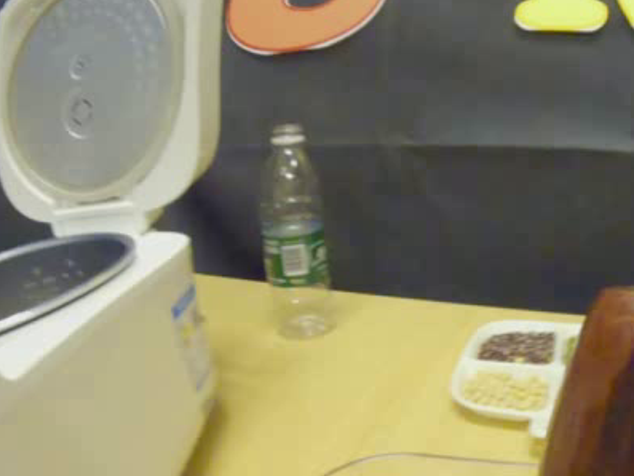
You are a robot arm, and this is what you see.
Query: Is the point at [620, 80] out past 100 cm from the camera? (Y/N)
Result: N
Query: Estimate the distance between the camera and the point at [141, 241]. (in centimeters)
Result: 36.5 cm
Query: Does the point at [286, 232] fall at a range of less than 30 cm from the camera? (Y/N)
Result: N
Query: With the point at [235, 472] as zero, what's the depth of the point at [347, 85], in centimeters?
Result: 36.0 cm
Query: Could you estimate how far the point at [339, 296] is from the camera, in centimeters?
Result: 64.5 cm
